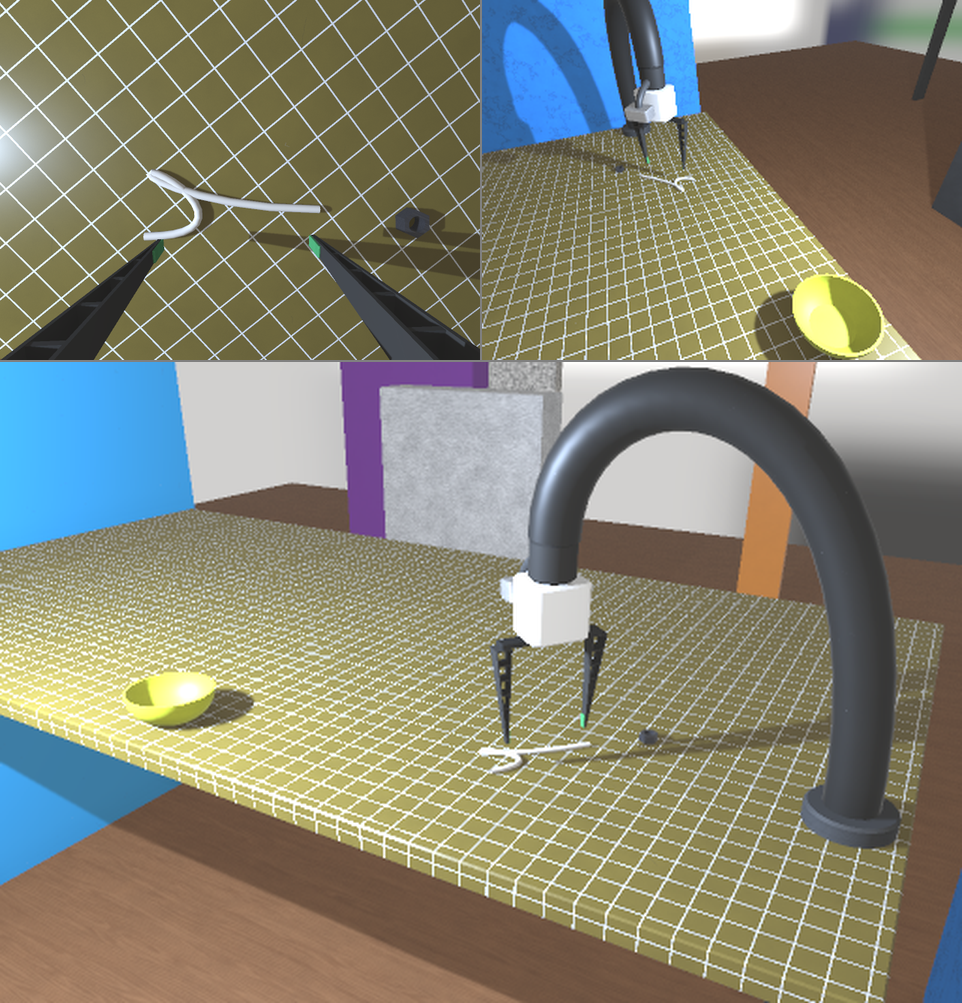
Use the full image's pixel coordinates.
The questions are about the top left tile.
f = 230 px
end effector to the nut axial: 0.033 m.
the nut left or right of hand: Right.
